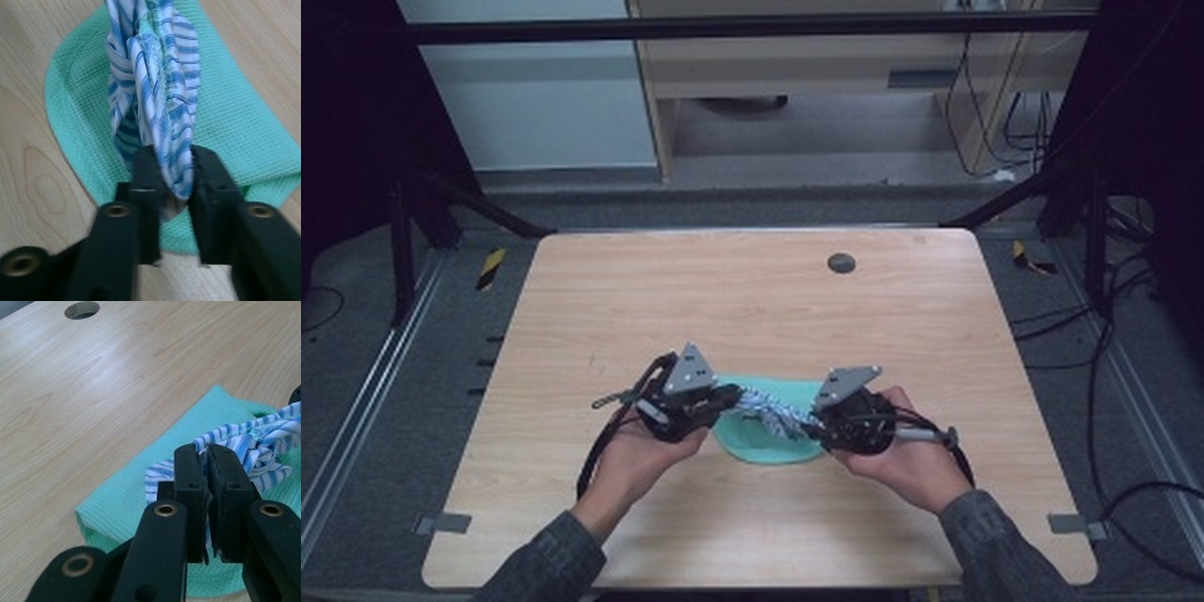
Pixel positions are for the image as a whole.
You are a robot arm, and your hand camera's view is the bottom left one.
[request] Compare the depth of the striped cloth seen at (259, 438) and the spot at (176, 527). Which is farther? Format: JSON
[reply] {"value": "striped cloth seen at (259, 438)"}
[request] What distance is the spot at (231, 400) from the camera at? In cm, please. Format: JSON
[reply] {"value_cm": 23.2}
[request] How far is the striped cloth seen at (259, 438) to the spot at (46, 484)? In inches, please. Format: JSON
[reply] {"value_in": 6.6}
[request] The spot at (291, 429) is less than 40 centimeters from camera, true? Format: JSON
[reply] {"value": true}
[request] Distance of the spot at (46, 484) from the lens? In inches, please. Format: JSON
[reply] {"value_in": 9.0}
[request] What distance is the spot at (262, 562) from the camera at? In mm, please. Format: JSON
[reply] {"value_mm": 66}
